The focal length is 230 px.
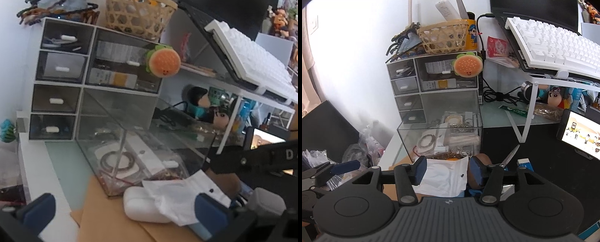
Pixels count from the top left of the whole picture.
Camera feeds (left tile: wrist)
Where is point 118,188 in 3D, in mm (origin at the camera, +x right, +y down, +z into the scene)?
(-33, 75, 246)

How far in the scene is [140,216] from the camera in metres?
0.217

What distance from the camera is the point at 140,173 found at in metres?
0.259

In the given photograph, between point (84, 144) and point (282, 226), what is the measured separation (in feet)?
0.997

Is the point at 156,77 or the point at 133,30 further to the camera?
the point at 156,77

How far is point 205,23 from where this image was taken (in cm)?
45.8

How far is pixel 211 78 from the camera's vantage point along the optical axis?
42.3 centimetres

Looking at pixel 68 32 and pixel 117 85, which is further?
pixel 117 85

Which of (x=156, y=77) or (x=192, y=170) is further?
(x=156, y=77)

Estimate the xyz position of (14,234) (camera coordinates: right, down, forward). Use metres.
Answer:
(-0.046, 0.039, 0.062)

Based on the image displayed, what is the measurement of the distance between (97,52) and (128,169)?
0.592 feet

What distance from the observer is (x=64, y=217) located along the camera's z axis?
0.647 ft

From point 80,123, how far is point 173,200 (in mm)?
198

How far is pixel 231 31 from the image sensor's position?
0.387m

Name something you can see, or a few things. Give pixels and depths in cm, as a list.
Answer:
- pouch (175, 198): 22.8 cm
- white case (142, 207): 21.9 cm

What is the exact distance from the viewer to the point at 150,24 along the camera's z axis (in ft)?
1.057

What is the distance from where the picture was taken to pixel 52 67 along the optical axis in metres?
0.291

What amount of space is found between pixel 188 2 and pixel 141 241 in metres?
0.488
